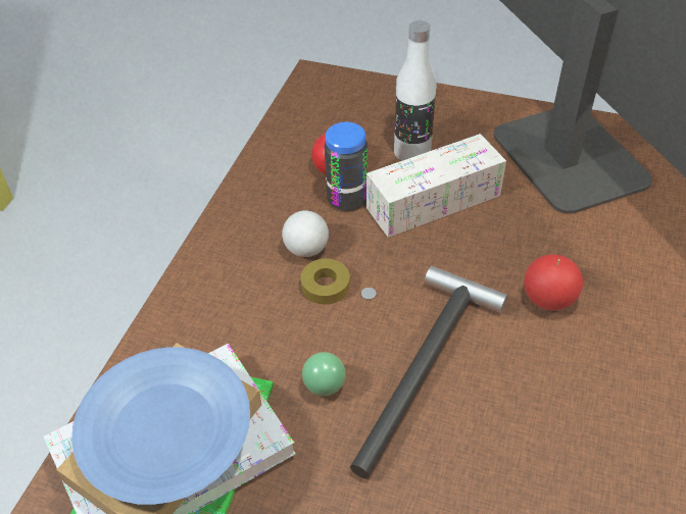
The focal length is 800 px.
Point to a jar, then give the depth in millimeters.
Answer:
(346, 165), 1155 millimeters

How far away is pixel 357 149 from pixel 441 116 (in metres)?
0.288

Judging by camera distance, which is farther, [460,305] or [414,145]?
[414,145]

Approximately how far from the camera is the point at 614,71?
1.121 metres

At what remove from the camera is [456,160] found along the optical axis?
3.913ft

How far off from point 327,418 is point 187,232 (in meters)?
1.262

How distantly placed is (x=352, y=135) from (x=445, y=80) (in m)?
1.517

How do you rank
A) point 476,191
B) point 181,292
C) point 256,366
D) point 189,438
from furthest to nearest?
1. point 476,191
2. point 181,292
3. point 256,366
4. point 189,438

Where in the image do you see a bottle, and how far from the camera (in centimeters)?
(414, 96), 120.1 centimeters

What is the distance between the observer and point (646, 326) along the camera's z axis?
107.4cm

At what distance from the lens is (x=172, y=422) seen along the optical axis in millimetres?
903

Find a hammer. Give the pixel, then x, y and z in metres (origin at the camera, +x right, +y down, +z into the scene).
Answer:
[424,360], at (0.101, 0.130, 1.013)

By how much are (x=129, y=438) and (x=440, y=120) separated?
76.2cm

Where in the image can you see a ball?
(324, 373)

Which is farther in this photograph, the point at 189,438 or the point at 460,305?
the point at 460,305

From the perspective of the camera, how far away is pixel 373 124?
1366 millimetres

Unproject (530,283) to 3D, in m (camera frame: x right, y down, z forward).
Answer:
(0.245, 0.034, 1.066)

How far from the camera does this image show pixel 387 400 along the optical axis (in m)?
1.005

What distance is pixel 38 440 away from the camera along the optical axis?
68.47 inches

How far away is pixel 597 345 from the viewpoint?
1055 mm

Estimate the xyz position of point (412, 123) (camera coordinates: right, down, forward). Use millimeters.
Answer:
(107, -204, 1240)
